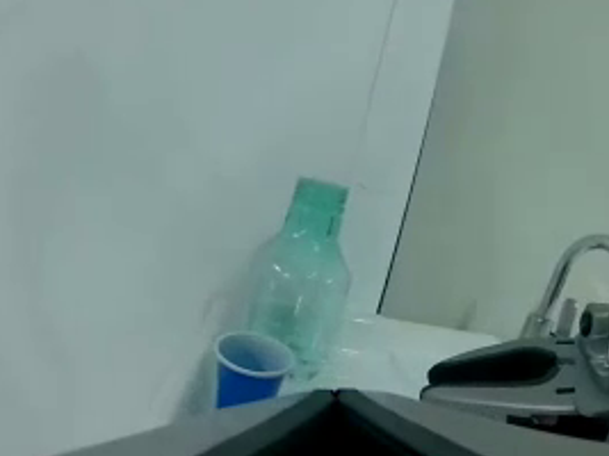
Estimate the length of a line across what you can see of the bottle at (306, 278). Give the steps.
Real size ≈ 11.0 cm
Edges: (256, 267), (347, 288)
Size in pixels = √((347 - 256)² + (288 - 267)²) = 93 px
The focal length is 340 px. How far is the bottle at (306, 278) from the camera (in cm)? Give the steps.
Distance from the camera = focal length × real size / size in pixels = 340 × 11.0 / 93 = 40.2 cm
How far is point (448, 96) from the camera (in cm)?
64.1
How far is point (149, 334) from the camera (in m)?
0.540
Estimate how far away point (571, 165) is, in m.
0.669
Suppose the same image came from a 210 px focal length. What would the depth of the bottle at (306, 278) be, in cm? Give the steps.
Distance from the camera = focal length × real size / size in pixels = 210 × 11.0 / 93 = 24.8 cm
